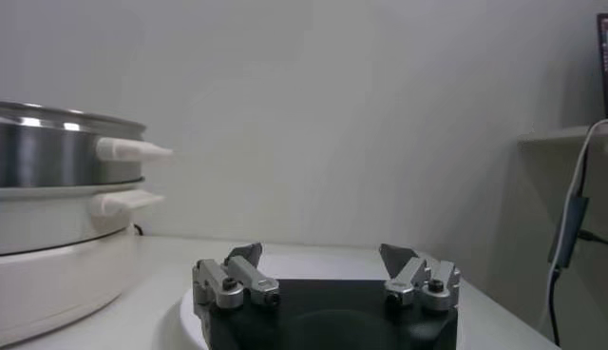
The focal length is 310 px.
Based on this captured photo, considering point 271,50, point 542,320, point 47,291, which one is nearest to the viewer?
point 47,291

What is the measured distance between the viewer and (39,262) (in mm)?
288

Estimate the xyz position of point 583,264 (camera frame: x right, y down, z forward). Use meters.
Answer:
(0.649, 0.207, 0.725)

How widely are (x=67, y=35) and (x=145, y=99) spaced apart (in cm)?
21.0

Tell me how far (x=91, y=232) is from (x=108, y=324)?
0.102 m

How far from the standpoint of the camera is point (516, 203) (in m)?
0.710

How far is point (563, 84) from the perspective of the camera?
690 millimetres

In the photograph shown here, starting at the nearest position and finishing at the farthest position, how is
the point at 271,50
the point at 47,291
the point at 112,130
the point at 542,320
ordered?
the point at 47,291, the point at 112,130, the point at 542,320, the point at 271,50

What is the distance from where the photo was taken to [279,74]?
2.202 feet

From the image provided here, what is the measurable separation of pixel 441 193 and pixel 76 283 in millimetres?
666

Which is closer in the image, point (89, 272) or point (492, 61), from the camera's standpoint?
point (89, 272)

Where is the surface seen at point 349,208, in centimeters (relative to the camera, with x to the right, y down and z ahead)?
(9.3, 7.2, 69.5)

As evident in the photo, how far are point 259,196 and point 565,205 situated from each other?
55.9 cm

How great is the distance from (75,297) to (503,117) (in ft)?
2.682

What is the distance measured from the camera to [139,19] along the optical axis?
66.1 cm

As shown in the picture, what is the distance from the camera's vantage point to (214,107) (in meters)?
0.676

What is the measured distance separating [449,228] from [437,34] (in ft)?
1.410

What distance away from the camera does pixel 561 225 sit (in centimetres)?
50.9

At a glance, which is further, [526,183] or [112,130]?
[526,183]

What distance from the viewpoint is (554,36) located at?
26.73 inches

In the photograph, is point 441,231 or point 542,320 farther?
point 441,231

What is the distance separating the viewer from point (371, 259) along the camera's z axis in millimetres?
626

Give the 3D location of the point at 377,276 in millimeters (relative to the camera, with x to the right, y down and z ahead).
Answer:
(120, 170, 530)
